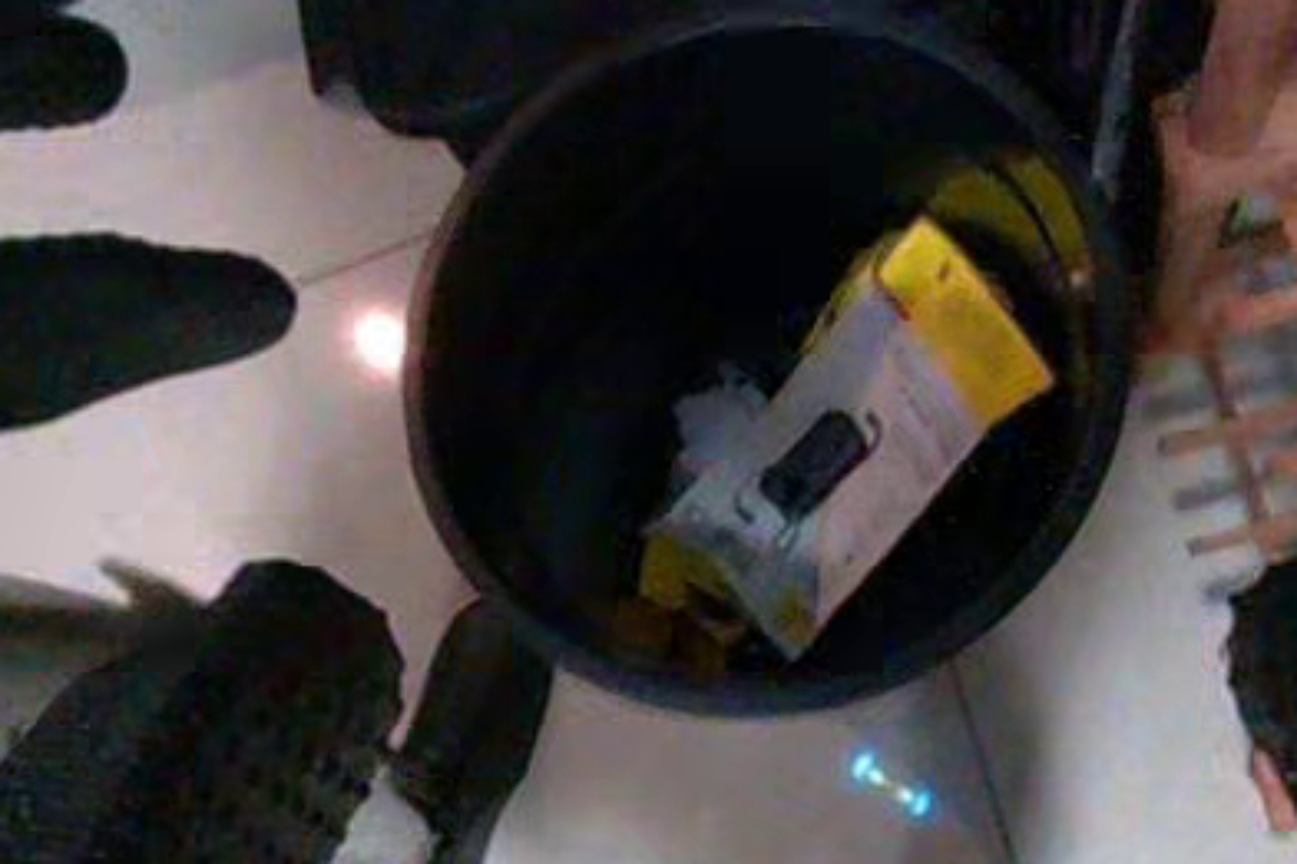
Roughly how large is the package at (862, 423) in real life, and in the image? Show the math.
Real size ≈ 18.4 cm
Endpoints: (718, 580), (992, 283)
Apparent size = sqrt((992 - 718)^2 + (580 - 283)^2) = 404 px
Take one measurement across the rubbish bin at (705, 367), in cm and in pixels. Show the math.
Real size ≈ 25.4 cm
Endpoints: (408, 367), (1129, 367)
Apparent size = 1129 - 408 = 721 px
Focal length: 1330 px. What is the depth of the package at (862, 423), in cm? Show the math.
Distance = focal length * real size / apparent size = 1330 * 18.4 / 404 = 60.6 cm
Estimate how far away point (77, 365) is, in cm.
19.0
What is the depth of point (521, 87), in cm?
50.2
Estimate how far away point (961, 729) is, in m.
0.643
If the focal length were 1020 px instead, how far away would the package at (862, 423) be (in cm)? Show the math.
Distance = focal length * real size / apparent size = 1020 * 18.4 / 404 = 46.5 cm
